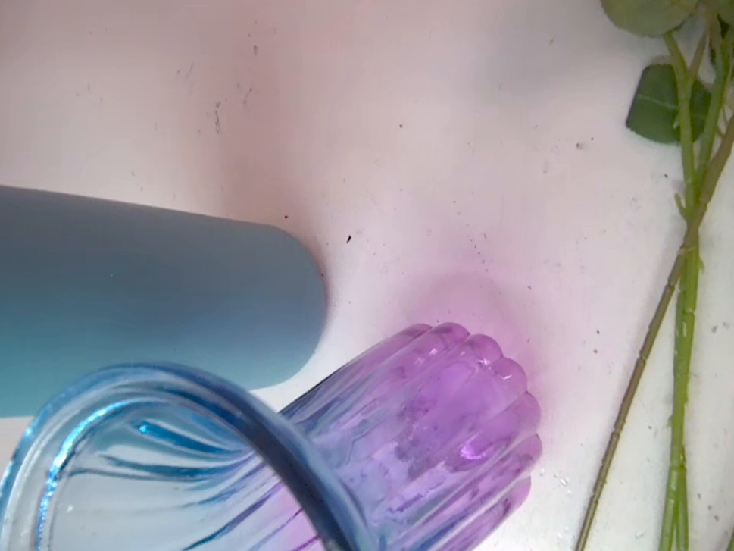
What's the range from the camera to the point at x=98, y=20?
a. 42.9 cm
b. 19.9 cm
a.

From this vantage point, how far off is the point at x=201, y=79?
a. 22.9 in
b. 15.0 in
b.

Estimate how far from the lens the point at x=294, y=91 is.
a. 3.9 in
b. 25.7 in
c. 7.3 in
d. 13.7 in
d.

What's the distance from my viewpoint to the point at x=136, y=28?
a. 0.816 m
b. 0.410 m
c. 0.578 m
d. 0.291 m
b.

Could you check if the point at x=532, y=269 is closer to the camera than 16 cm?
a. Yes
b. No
b.

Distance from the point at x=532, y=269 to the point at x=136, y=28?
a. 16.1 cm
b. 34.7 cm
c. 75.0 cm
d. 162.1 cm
b.

